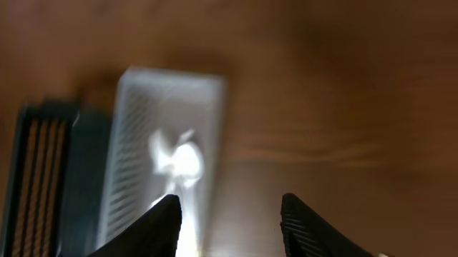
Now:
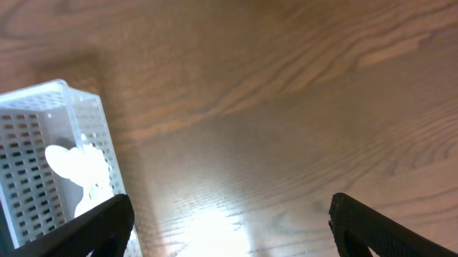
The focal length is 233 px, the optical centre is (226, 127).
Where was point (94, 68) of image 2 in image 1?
[221, 73]
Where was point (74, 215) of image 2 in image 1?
[147, 205]
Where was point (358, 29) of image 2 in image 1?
out of view
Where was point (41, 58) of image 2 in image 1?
[175, 47]
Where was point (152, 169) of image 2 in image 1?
[239, 189]
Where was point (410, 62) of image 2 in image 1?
out of view
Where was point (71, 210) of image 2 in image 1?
[147, 199]
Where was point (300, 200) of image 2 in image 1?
out of view
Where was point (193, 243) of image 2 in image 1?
out of view
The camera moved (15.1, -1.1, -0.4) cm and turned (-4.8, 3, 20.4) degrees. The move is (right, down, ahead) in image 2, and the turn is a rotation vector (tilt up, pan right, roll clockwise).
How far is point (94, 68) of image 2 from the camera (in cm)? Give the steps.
In image 1: (221, 73)
Lens distortion: small
Without the rotation = (221, 73) rotated by (4.8, -3, -20.4) degrees = (186, 60)
Disparity in x = 186 - 94 = 92 px
Pixels from centre = 186 - 226 = -40 px
Depth = (focal length * move right - pixels from centre * move ahead) / disparity = (233 * 15.1 - (-40) * (-0.4)) / 92 = (3518.3 - 16) / 92 = 3502.3 / 92 = 38.1 cm
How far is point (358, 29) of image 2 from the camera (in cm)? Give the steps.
In image 1: out of view, so can't triangulate
Estimated depth: about 35.6 cm
